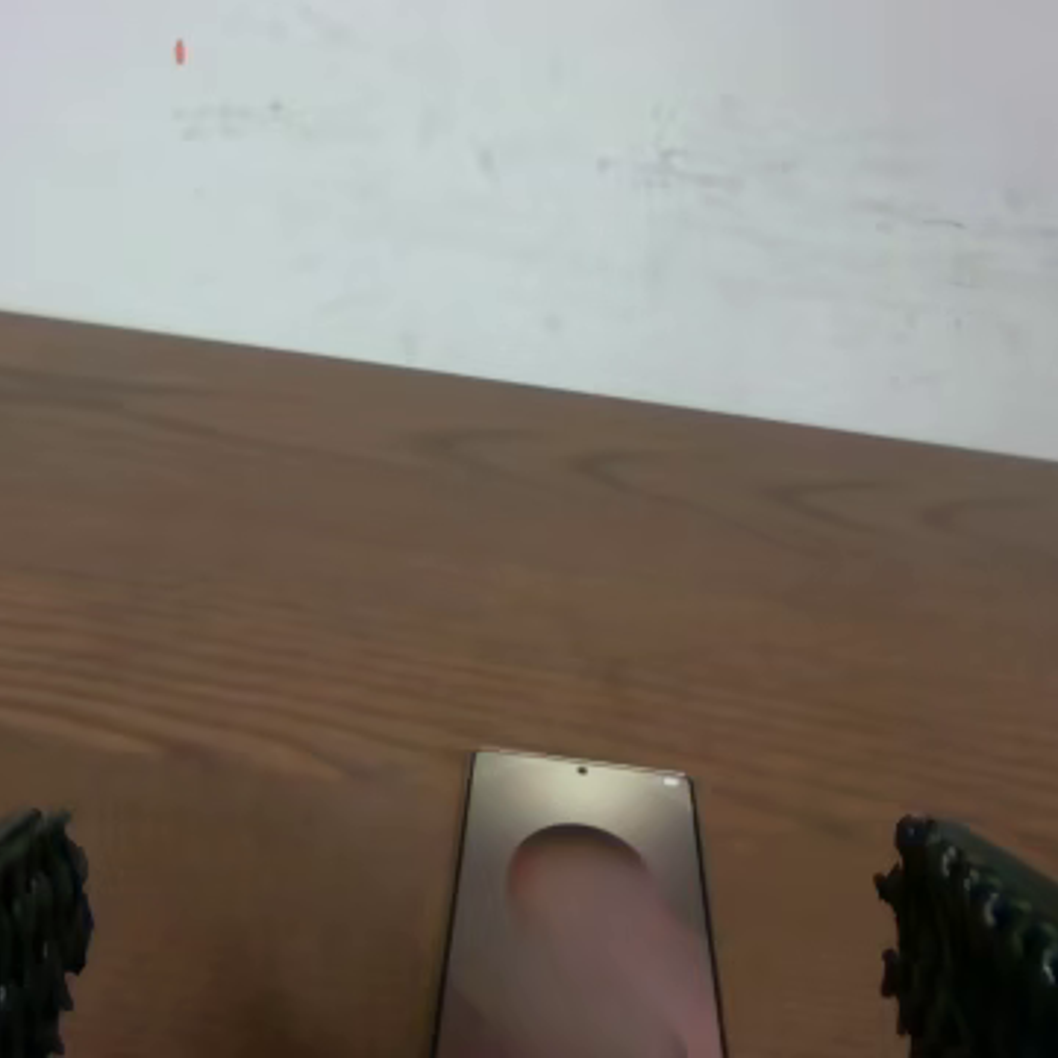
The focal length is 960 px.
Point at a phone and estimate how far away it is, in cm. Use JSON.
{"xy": [580, 941], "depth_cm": 27.6}
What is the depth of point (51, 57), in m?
0.517
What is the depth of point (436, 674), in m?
0.366
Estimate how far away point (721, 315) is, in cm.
58.4
